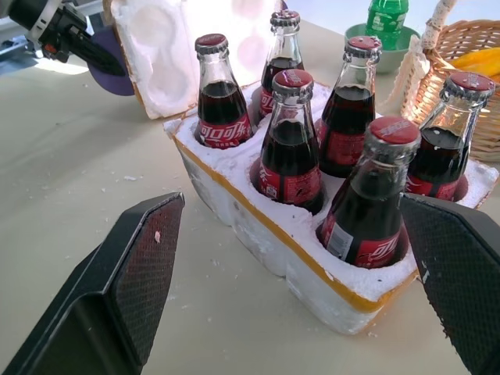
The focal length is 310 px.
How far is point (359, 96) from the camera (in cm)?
24.6
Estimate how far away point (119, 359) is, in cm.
6.5
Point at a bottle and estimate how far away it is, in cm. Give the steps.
Position in the image: (360, 230)
Opposite edges: (347, 262), (414, 125)
Size in pixels = √((414 − 347)² + (262 − 125)²) = 153 px
Actual size ≈ 9.3 cm
Depth = focal length × actual size ÷ size in pixels = 310 × 9.3 ÷ 153 = 18.8 cm
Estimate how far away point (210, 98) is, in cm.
27.1
